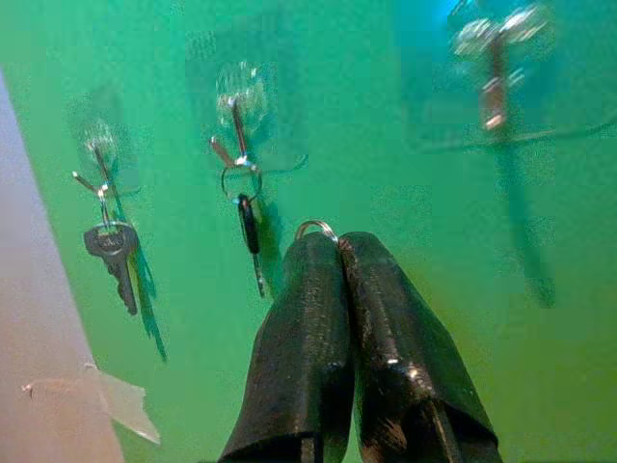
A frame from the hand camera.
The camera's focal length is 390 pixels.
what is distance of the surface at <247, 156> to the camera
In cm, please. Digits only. 15.5
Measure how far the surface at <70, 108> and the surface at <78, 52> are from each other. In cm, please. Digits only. 3.3
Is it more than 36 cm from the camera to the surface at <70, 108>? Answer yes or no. no
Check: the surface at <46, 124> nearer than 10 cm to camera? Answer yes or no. no
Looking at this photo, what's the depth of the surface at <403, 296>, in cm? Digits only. 7.1
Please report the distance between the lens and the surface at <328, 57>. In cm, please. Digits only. 12.6
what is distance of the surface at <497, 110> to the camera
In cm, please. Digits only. 10.3
